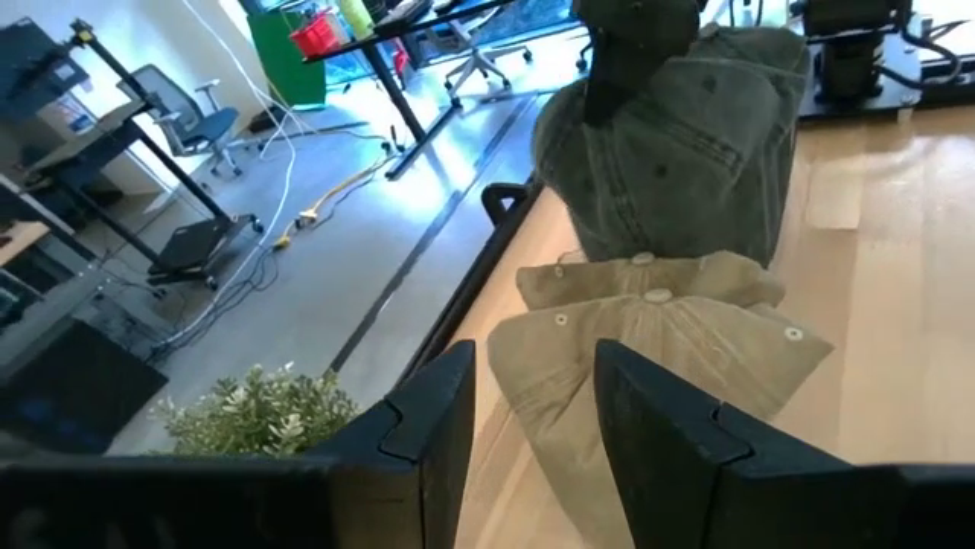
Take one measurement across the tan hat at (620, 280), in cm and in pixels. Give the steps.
Actual size ~ 17.1 cm
Endpoints: (517, 282), (774, 278)
Apparent size = sqrt((774 - 517)**2 + (282 - 278)**2) = 257 px
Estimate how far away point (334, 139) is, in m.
4.097
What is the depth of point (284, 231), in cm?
317.3
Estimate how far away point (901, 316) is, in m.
0.396
